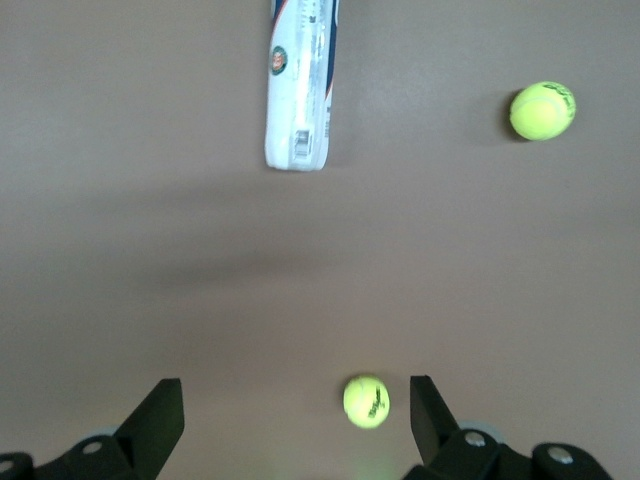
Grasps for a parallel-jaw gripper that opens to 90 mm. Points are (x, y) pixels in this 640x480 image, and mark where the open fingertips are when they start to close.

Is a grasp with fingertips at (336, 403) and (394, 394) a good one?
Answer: Yes

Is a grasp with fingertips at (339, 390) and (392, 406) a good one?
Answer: Yes

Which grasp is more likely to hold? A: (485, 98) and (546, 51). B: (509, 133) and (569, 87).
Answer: B

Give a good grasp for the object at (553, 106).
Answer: [[535, 148], [540, 73]]

